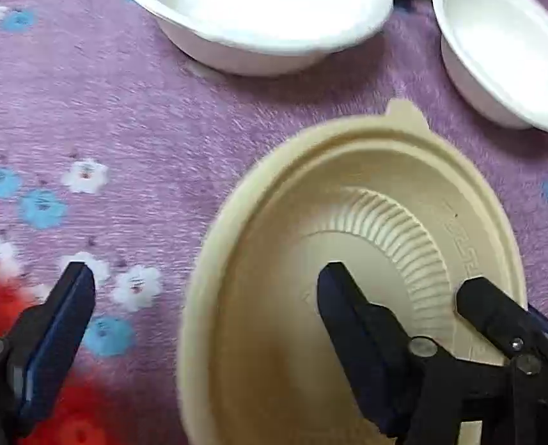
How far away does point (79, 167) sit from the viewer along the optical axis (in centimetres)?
16.6

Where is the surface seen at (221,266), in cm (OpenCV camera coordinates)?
(-1.4, 1.2, 10.8)

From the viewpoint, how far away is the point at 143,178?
172 millimetres

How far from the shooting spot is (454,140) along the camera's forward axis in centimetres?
22.0

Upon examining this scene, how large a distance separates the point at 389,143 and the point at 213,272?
0.260ft

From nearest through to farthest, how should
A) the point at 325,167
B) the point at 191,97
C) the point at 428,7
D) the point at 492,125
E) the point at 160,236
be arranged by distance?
the point at 325,167
the point at 160,236
the point at 191,97
the point at 492,125
the point at 428,7

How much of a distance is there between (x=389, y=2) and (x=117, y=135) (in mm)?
156

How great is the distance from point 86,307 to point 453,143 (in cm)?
21.2

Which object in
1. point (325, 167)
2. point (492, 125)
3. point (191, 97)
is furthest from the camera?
point (492, 125)

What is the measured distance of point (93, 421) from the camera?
0.13 m

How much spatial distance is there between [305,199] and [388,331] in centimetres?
6.2

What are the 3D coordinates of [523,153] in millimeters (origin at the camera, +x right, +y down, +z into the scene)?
(177, -39, 232)

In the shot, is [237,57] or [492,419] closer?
[492,419]

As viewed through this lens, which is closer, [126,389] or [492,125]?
[126,389]

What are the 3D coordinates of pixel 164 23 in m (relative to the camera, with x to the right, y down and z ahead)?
(-0.053, -0.100, 0.173)

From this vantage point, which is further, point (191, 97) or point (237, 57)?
point (191, 97)

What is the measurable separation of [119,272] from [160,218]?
0.098 feet

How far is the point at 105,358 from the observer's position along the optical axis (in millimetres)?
141

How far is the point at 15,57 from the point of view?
17.6 cm

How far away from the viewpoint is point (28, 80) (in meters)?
0.17

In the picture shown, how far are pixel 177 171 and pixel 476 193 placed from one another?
0.435ft

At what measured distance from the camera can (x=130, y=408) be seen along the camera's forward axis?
137mm

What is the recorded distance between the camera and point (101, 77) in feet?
0.61
